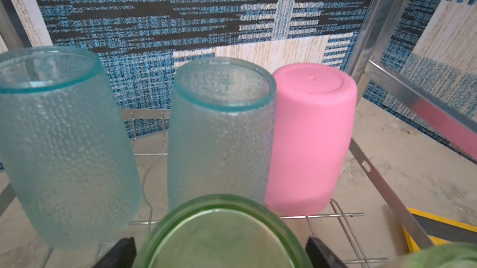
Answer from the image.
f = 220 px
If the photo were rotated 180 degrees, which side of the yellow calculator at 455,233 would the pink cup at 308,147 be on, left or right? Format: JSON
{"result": "right"}

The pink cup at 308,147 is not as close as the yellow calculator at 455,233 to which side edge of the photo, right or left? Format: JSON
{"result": "right"}

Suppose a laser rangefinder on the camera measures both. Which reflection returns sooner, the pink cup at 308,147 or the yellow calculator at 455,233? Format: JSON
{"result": "the pink cup"}

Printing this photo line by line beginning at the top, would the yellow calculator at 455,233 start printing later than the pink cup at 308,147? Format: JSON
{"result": "yes"}

